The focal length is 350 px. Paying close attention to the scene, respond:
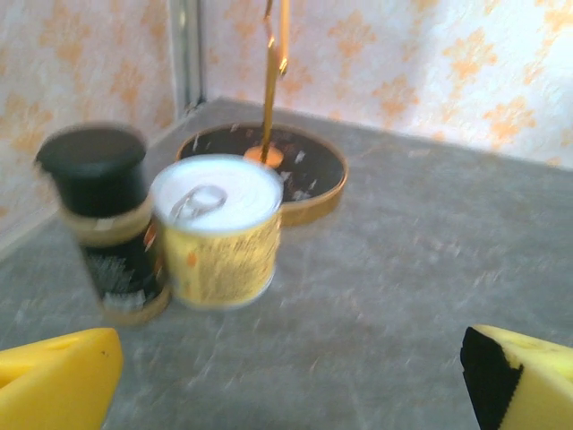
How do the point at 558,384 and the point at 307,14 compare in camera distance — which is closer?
the point at 558,384

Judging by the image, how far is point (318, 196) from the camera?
0.927ft

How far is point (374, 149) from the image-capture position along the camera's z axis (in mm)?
409

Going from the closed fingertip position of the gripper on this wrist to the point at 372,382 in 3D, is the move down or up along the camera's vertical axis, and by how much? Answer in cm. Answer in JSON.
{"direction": "down", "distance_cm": 5.3}

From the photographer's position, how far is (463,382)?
189 millimetres

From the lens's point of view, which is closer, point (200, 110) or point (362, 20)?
point (362, 20)

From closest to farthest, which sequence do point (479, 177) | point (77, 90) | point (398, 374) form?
point (398, 374)
point (77, 90)
point (479, 177)

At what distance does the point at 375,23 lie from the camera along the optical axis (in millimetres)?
423

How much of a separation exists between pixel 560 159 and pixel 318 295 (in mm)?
412

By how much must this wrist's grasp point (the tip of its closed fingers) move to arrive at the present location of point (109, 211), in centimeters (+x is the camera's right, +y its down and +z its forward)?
(-7.4, -3.6, 5.5)

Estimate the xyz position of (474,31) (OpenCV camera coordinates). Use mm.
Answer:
(219, -210, 398)

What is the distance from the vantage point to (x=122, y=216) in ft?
0.504

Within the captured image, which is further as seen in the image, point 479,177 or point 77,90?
point 479,177

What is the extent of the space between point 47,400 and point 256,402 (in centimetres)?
11.9

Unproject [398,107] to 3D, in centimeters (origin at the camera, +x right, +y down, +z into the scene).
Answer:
(15.5, -14.4, 46.5)

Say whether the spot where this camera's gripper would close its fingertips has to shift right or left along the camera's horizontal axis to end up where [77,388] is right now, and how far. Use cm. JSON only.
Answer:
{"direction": "left", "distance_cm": 4.8}

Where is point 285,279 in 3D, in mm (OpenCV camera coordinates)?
(2, 43, 234)

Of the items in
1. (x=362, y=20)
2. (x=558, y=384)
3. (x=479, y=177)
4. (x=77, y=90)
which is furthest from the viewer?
(x=362, y=20)

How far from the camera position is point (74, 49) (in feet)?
1.088

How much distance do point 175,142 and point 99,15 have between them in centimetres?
14.1

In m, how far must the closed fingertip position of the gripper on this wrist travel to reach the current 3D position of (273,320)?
0.118

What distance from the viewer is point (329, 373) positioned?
0.609 feet

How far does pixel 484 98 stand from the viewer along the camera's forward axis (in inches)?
16.96

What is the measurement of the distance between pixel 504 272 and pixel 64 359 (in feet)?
0.934

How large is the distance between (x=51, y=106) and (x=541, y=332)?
0.429m

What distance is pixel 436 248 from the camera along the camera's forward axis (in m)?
0.277

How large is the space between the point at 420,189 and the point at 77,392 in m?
0.332
